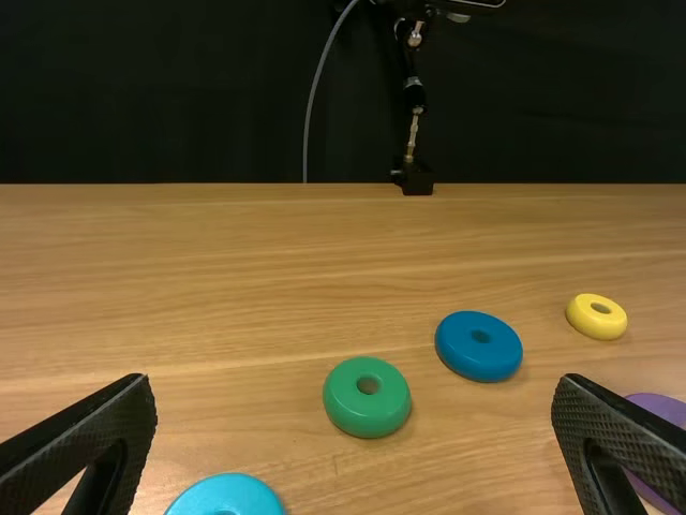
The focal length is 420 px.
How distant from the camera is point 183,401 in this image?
0.272 metres

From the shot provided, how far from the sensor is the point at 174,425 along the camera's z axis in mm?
256

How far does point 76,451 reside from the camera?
6.2cm

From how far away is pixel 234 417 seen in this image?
265 millimetres

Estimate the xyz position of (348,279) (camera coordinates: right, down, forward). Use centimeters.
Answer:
(0.2, 2.3, 41.1)

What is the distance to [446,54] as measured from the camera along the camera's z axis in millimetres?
653

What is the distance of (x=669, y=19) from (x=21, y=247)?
97.5cm

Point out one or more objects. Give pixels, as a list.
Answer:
- light blue ring (227, 497)

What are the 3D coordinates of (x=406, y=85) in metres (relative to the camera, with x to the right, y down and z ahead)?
(0.087, -0.246, 0.603)

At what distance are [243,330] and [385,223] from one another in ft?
0.827

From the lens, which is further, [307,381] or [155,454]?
[307,381]

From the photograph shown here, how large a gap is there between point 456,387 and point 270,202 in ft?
1.133

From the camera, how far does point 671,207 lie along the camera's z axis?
678 mm

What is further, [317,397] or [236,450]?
[317,397]

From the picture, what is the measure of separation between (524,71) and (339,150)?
338 millimetres

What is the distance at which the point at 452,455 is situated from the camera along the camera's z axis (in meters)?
0.256

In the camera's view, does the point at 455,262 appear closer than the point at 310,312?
No

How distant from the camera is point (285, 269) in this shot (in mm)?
416
